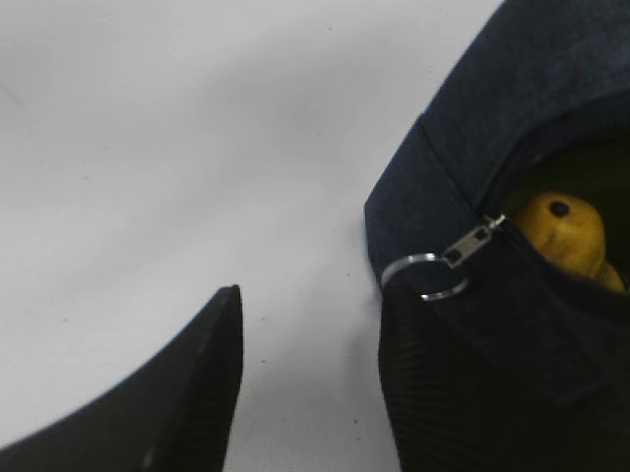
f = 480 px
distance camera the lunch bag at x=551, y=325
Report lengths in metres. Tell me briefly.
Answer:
The camera sees the lunch bag at x=551, y=325 at a depth of 0.13 m.
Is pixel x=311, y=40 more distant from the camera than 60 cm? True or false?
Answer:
False.
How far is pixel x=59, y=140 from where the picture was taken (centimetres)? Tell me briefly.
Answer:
The distance between the lens and pixel x=59, y=140 is 26 cm.
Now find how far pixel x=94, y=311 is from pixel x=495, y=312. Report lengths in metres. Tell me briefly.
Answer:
The distance separating pixel x=495, y=312 and pixel x=94, y=311 is roughly 0.16 m.
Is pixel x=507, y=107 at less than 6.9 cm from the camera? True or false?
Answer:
False.
